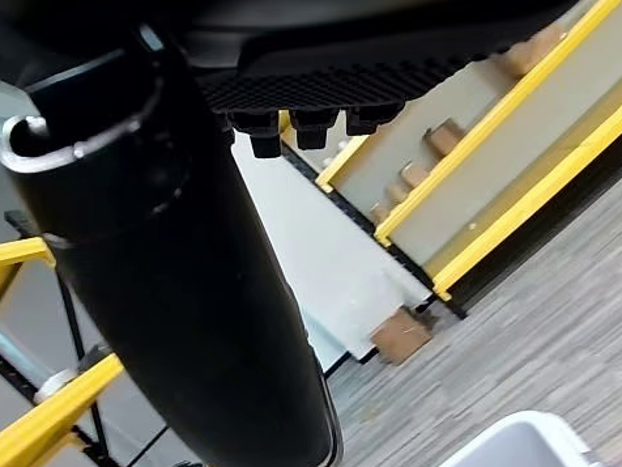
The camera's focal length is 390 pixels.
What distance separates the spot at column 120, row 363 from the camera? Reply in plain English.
Approximately 0.07 m.
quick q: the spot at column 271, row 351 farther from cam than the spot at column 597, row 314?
no
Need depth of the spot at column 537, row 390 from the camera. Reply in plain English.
About 1.20 m.
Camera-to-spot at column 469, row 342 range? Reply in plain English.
1.54 m.
